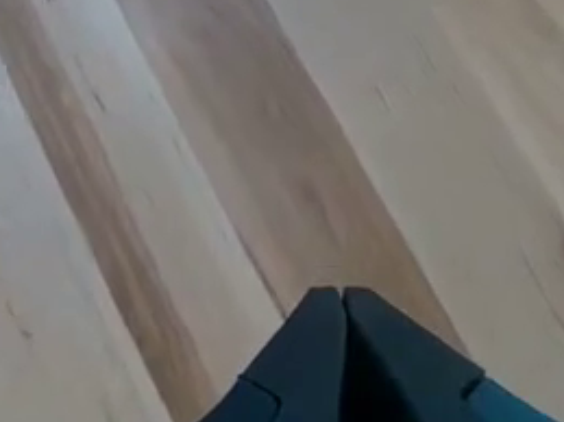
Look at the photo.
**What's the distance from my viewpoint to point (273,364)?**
About 7.7 cm

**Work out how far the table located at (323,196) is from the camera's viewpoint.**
About 21.8 cm

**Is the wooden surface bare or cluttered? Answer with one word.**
Bare

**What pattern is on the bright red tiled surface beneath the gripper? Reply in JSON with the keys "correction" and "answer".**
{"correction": "The surface is not red tile; it is wood in light and brown tones.", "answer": "wood grain in long stripes"}

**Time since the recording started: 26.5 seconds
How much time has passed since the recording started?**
26.5 seconds have passed since the recording started.

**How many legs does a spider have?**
Eight legs

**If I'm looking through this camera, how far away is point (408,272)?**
About 21.1 cm

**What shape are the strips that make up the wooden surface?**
Long, straight bands

